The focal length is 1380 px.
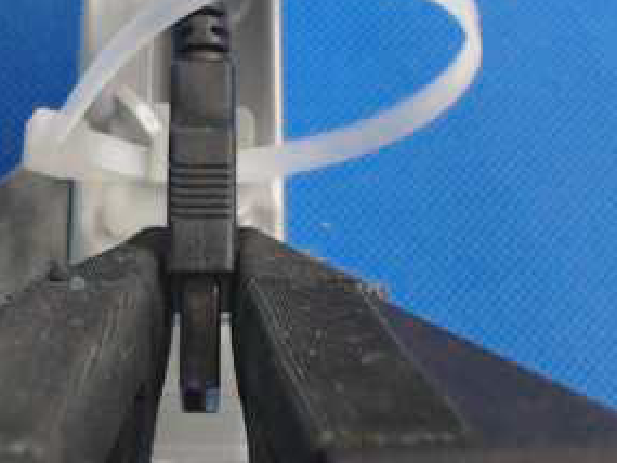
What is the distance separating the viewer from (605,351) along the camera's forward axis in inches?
8.43

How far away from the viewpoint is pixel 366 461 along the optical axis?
3.02 inches

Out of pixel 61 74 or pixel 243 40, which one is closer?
pixel 243 40

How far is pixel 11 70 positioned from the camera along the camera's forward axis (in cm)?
22.1

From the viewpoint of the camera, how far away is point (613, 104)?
0.23 m

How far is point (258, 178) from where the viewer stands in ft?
0.60

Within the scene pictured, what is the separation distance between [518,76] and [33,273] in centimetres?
9.2

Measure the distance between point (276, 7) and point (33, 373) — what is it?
11.3 cm

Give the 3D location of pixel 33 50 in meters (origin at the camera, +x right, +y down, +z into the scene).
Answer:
(-0.045, -0.030, 0.223)

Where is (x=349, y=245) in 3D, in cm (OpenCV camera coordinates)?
(0.6, 0.2, 21.6)

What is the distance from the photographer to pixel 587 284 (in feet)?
0.72

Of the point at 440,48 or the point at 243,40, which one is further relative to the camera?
the point at 440,48

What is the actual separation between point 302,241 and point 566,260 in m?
0.04

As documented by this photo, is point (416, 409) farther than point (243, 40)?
No

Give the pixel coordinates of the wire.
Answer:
[200, 169]

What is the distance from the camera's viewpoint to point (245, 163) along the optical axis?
184mm

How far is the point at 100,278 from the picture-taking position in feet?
0.42
